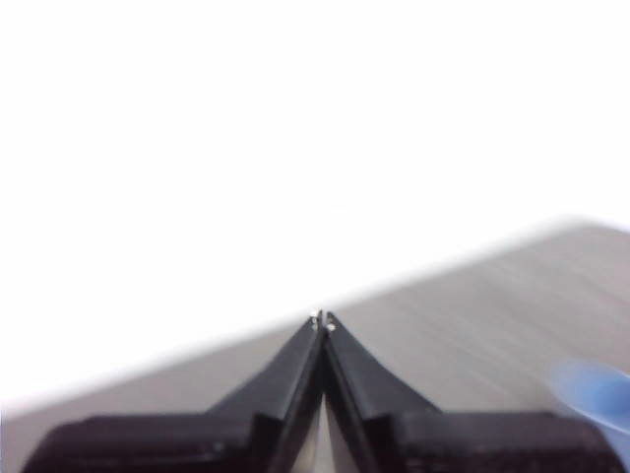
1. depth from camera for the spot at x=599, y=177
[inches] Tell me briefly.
Somewhere near 44.3 inches.
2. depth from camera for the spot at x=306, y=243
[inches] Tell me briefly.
Somewhere near 32.7 inches.
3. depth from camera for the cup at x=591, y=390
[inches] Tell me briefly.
Somewhere near 18.7 inches.
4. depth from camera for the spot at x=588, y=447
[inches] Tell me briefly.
Somewhere near 2.1 inches.
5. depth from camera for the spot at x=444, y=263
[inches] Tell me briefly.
Somewhere near 38.4 inches.
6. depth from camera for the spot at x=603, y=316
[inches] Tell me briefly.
Somewhere near 28.9 inches.
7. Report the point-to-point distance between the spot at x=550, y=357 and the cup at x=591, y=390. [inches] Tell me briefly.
Somewhere around 7.6 inches.
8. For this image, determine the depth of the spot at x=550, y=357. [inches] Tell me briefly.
About 26.0 inches.
